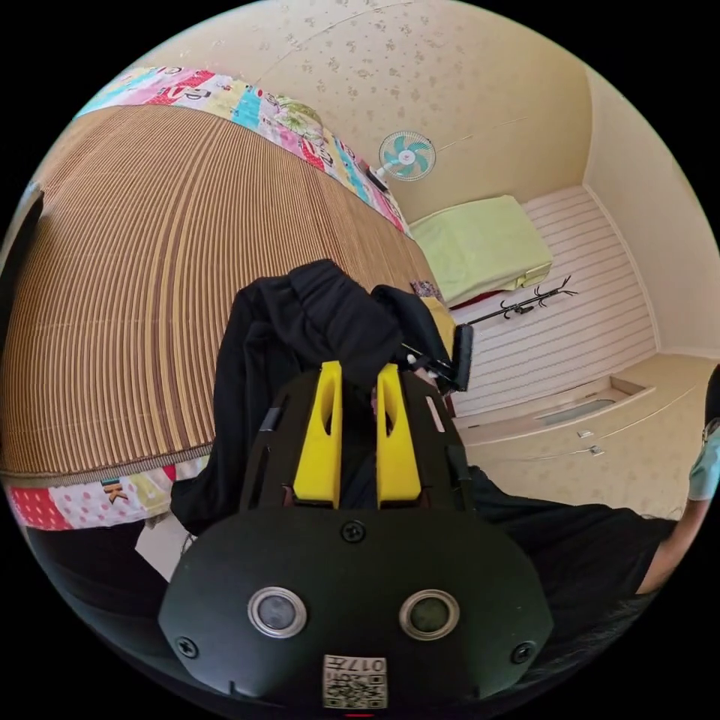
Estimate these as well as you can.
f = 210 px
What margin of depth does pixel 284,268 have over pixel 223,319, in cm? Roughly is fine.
9
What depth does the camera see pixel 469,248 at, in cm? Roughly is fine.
158
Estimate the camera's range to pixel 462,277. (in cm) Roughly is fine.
167
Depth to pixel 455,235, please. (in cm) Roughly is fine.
161
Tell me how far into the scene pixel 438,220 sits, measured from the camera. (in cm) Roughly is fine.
165
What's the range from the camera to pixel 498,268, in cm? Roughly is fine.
152
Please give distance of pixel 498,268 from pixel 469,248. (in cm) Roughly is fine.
31
